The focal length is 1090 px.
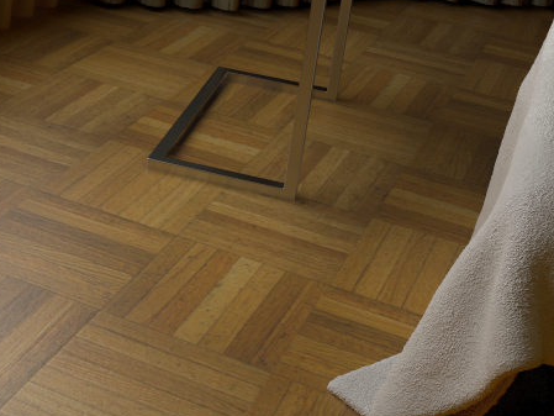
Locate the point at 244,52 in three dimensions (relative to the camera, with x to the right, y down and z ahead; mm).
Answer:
(-75, -375, 2653)

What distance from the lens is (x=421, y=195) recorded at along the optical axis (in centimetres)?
207

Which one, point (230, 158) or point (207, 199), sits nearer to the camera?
point (207, 199)

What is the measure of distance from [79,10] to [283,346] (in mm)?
1476

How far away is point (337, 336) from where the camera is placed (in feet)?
5.31

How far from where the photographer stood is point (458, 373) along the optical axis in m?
1.35

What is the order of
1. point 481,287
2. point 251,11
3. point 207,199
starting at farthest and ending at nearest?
point 251,11
point 207,199
point 481,287

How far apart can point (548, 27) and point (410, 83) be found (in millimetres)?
788

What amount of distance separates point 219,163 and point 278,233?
26 centimetres

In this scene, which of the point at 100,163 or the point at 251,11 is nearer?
the point at 100,163

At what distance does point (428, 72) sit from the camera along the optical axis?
2.71m

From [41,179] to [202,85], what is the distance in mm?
612

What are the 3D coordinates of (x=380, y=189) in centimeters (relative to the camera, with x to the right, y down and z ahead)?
(19, -4, 207)

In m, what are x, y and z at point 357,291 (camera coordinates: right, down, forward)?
(0.12, 0.12, 1.73)

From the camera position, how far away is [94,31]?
264 cm

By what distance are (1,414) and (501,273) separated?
24.0 inches

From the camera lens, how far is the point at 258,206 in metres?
1.94

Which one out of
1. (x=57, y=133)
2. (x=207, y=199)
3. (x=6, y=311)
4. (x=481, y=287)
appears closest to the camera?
(x=481, y=287)

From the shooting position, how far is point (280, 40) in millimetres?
2777

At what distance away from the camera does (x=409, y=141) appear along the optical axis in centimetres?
230

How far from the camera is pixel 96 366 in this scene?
1.47 m

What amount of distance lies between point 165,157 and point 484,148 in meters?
0.70

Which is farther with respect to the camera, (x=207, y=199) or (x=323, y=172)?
(x=323, y=172)
